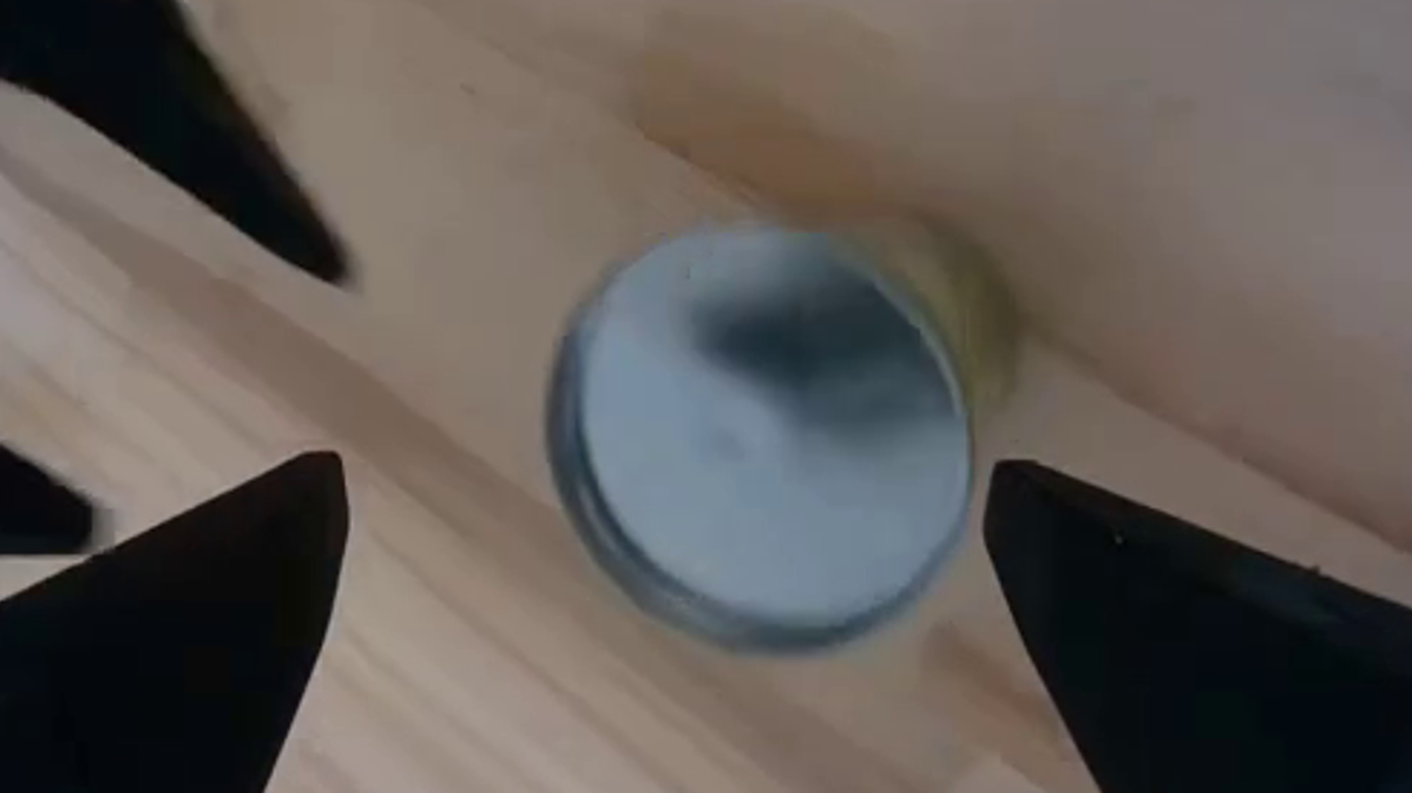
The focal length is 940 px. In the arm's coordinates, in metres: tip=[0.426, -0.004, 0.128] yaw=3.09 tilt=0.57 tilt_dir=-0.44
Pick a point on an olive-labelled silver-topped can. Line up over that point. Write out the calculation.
Olive-labelled silver-topped can: pixel (786, 366)
Going straight down, the gripper lands at: (796, 440)
Offset right in the picture ≈ -0.003 m
Offset up in the picture ≈ 0.011 m
Picture right, in the arm's axes = (cos(yaw), sin(yaw)) = (cos(3.09), sin(3.09)) = (-0.999, 0.052)
Picture up, in the arm's axes = (-sin(yaw), cos(yaw)) = (-0.052, -0.999)
Move = offset right × picture right + offset up × picture up = -0.003 × (-0.999, 0.052) + 0.011 × (-0.052, -0.999) = (0.002, -0.011) m
Goal = tip + move = (0.426, -0.004) + (0.002, -0.011) = (0.428, -0.015) m
Distance to move = √(0.002² + (-0.011)²) = 0.011 m
Lined up to begin with (within 0.02 m)? 0.011 < 0.02, so yes
